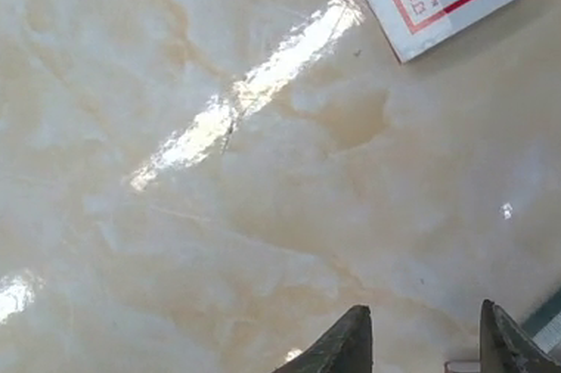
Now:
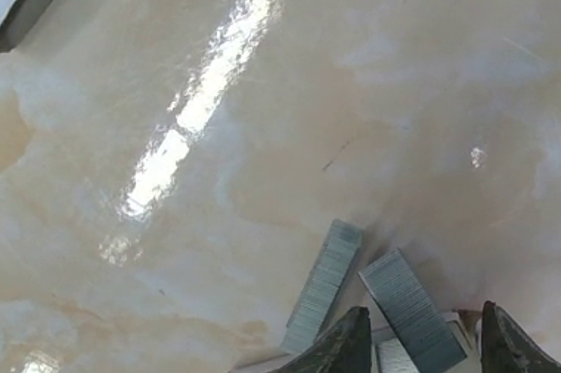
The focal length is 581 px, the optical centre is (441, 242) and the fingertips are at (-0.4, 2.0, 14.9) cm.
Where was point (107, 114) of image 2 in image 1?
[447, 128]
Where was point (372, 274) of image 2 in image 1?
out of view
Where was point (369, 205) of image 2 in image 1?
out of view
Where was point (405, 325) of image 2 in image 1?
out of view
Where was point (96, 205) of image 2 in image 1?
[405, 196]
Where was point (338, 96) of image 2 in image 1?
out of view
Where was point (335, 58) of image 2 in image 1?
out of view
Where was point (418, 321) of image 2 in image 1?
out of view
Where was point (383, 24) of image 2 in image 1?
out of view
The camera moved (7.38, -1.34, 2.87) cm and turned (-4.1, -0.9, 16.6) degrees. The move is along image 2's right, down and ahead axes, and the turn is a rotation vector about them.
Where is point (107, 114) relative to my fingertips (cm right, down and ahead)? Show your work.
Same point in image 1: (447, 128)
Lens distortion: small
With the camera's turn undone = (447, 128) rotated by (4.1, 0.9, -16.6) degrees = (417, 87)
Parallax in x = 417 − 107 = 310 px
Pixels from centre = 417 − 441 = -24 px
Depth = (focal length × move right − pixels from centre × move ahead) ÷ parallax = (581 × 7.38 − (-24) × 2.87) ÷ 310 = (4287.78 − (-68.88)) ÷ 310 = 4356.66 ÷ 310 = 14.1 cm
Right of the camera = (x − centre x) × depth ÷ focal length = (107 − 441) × 14.1 ÷ 581 = -8.1 cm
Down from the camera = (y − centre y) × depth ÷ focal length = (114 − 242) × 14.1 ÷ 581 = -3.1 cm
From the fingertips = (right, down, depth) − fingertips = (-8.1, -3.1, 14.1) − (-0.4, 2.0, 14.9) = (-7.7, -5.1, -0.8) cm
Is that point where the fingertips would close? no
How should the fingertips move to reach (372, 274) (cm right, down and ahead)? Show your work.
Same point in image 1: out of view, so can't triangulate
Depth by eye ≈ 15.1 cm
Right of the camera = (x − centre x) × depth ÷ focal length = (372 − 441) × 15.1 ÷ 581 = -1.8 cm
Down from the camera = (y − centre y) × depth ÷ focal length = (274 − 242) × 15.1 ÷ 581 = 0.8 cm
From the fingertips = (right, down, depth) − fingertips = (-1.8, 0.8, 15.1) − (-0.4, 2.0, 14.9) = (-1.4, -1.2, 0.2) cm
Is that point where the fingertips would close? maybe
